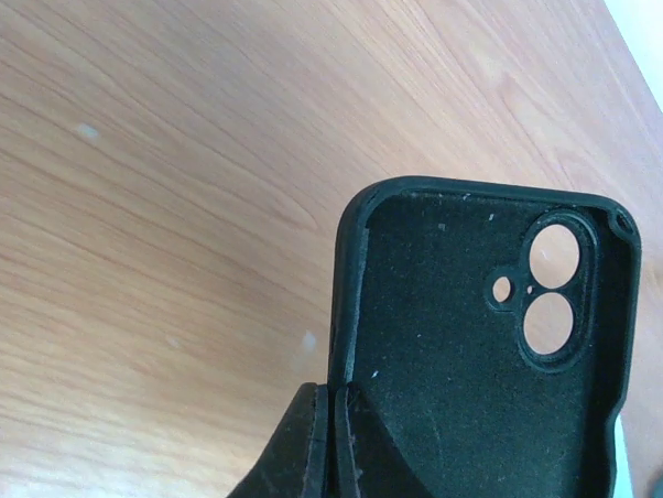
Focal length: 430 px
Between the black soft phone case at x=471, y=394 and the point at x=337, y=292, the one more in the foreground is the point at x=337, y=292.
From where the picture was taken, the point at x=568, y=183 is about 370 mm away.
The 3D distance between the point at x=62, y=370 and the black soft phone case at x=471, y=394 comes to 135 mm.
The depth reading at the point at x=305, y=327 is 207 mm.
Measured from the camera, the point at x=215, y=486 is 177 mm away.
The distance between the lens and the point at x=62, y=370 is 146 mm.
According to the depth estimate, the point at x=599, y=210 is 128 mm from the camera.
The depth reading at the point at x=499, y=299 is 125 mm.
